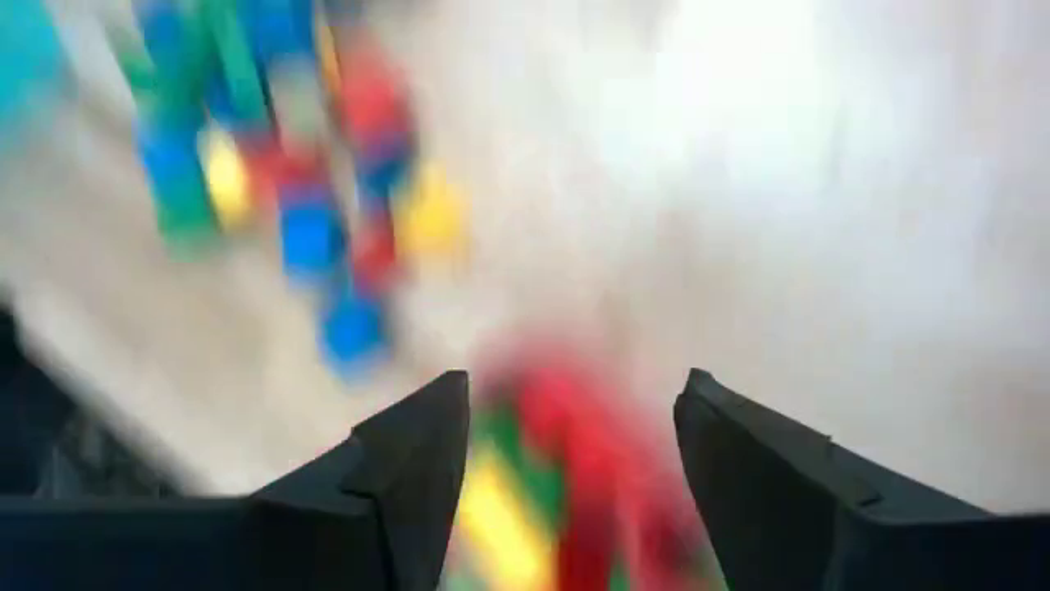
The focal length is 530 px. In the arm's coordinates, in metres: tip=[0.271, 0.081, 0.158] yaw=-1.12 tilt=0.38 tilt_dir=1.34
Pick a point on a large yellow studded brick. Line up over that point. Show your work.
Large yellow studded brick: at (509, 540)
Going straight down, the gripper lands at: (644, 296)
Gap right in the picture ≈ -0.055 m
Gap up in the picture ≈ -0.112 m
Picture right, in the arm's axes = (cos(yaw), sin(yaw)) = (cos(-1.12), sin(-1.12)) = (0.436, -0.900)
Picture up, in the arm's axes = (-sin(yaw), cos(yaw)) = (0.900, 0.436)
Move = gap right * picture right + gap up * picture up = -0.055 * (0.436, -0.900) + (-0.112) * (0.900, 0.436) = (-0.125, 0.001) m
Target = tip + move = (0.271, 0.081) + (-0.125, 0.001) = (0.146, 0.082) m
Distance to move = sqrt((-0.125)^2 + 0.001^2) = 0.125 m
Lined up already (within 0.02 m)? 0.125 >= 0.02, so no
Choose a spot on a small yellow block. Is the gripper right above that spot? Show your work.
Small yellow block: at (223, 163)
Going straight down, the gripper lands at: (644, 296)
Gap right in the picture ≈ -0.231 m
Gap up in the picture ≈ 0.069 m
Picture right, in the arm's axes = (cos(yaw), sin(yaw)) = (cos(-1.12), sin(-1.12)) = (0.436, -0.900)
Picture up, in the arm's axes = (-sin(yaw), cos(yaw)) = (0.900, 0.436)
Move = gap right * picture right + gap up * picture up = -0.231 * (0.436, -0.900) + 0.069 * (0.900, 0.436) = (-0.039, 0.238) m
Target = tip + move = (0.271, 0.081) + (-0.039, 0.238) = (0.232, 0.319) m
Distance to move = sqrt((-0.039)^2 + 0.238^2) = 0.241 m
Lined up (within 0.02 m)? 0.241 >= 0.02, so no
